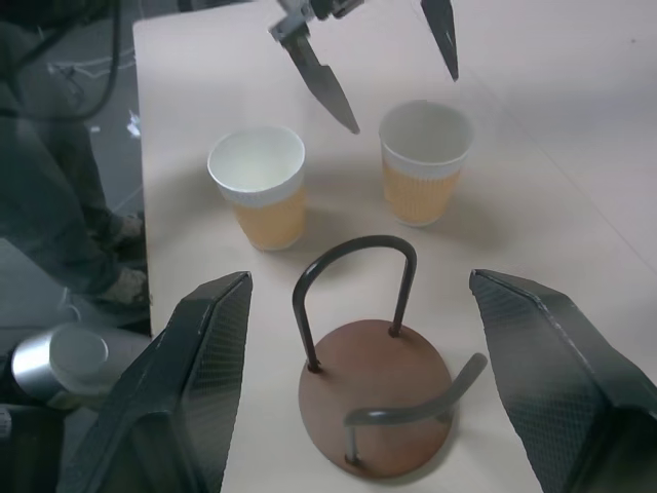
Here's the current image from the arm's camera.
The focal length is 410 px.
depth from camera for the surface at <126, 294>
Depth: 113.2cm.
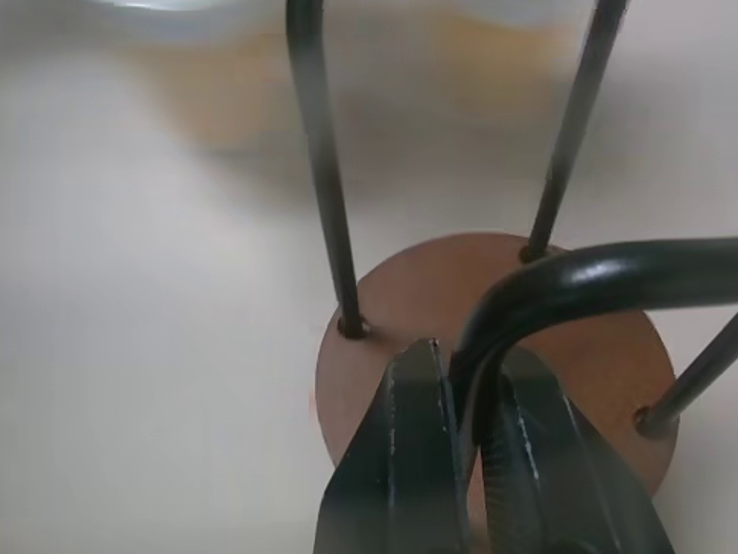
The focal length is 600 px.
depth from camera for the surface at <420, 411>
Depth: 6.9cm.
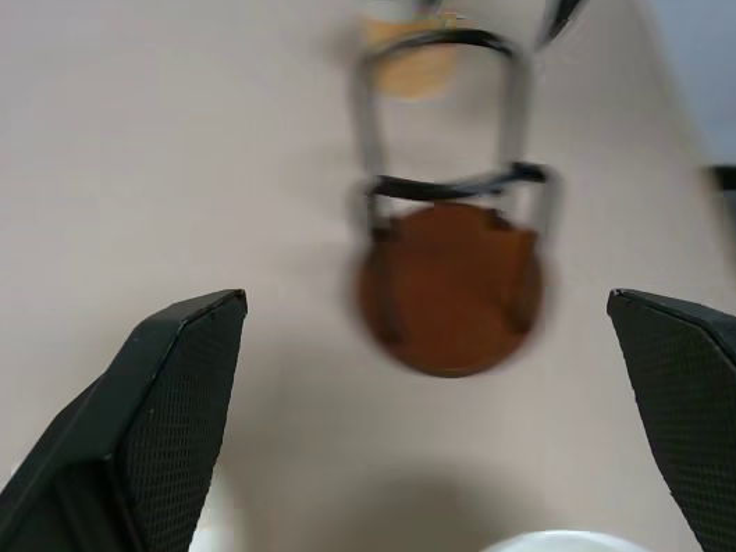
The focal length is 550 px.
depth from camera for the surface at <205, 433>
Depth: 8.1cm.
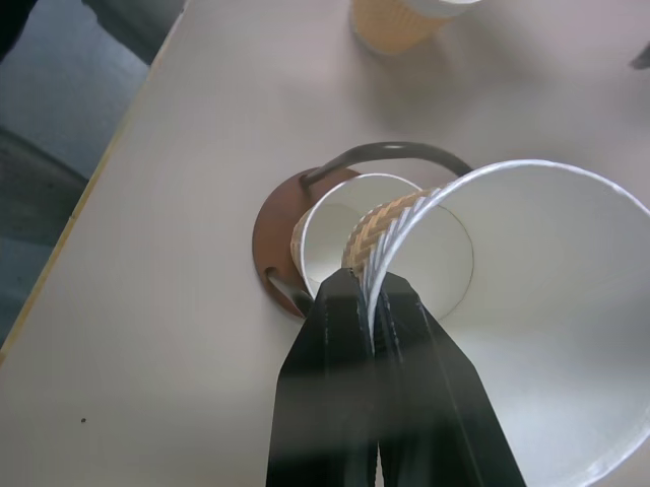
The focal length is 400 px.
depth from camera for the surface at <561, 96>
Depth: 32.3cm.
